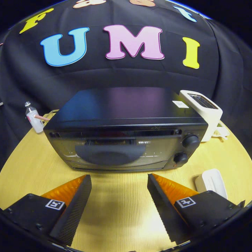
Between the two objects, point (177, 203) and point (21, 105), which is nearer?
point (177, 203)

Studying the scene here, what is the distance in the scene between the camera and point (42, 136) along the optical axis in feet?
1.416

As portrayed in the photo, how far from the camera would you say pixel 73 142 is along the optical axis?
0.187m

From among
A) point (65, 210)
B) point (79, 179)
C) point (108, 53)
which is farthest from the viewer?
point (108, 53)

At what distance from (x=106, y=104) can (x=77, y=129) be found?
3.67 inches

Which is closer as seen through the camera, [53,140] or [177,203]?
[177,203]

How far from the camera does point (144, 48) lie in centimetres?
55.6

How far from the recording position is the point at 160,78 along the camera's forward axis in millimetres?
692

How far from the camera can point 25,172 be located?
26.1 centimetres

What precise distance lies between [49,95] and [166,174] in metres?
0.853

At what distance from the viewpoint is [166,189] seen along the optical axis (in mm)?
98

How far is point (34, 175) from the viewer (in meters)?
0.256

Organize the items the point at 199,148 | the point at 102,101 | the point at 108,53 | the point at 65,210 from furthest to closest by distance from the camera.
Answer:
1. the point at 108,53
2. the point at 199,148
3. the point at 102,101
4. the point at 65,210

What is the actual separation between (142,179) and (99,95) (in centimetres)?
27.4

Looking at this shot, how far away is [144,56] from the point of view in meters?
0.594

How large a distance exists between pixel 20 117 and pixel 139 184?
3.058ft

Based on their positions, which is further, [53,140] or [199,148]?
[199,148]

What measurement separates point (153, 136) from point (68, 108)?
0.612 ft

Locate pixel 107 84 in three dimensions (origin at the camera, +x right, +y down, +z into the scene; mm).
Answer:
(-116, -311, 689)

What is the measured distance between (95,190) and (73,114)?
0.222 metres

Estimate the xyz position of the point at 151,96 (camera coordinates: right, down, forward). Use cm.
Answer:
(6.5, -8.6, 27.4)

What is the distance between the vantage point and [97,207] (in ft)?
0.667

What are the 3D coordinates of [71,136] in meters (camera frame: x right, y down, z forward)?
(-0.092, 0.019, 0.177)
